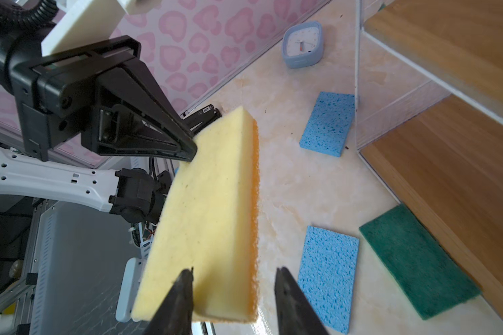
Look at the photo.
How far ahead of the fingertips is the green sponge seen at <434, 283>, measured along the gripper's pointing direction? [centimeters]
11.9 cm
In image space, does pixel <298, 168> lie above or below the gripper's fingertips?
above
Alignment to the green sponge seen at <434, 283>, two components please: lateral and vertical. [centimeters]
24.6 cm to the right, 16.8 cm down
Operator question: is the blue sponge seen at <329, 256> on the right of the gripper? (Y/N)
Y
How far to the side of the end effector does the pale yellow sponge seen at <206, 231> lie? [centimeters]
1.4 cm to the left
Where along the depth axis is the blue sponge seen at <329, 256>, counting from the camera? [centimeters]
34.2 cm
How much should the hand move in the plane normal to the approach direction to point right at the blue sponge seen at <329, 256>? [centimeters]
14.6 cm to the right, 19.7 cm down
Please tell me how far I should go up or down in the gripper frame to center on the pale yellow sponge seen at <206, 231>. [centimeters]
0.3 cm up
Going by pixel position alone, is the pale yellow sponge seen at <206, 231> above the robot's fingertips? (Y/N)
Y
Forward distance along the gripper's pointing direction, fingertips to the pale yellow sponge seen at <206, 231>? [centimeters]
2.3 cm
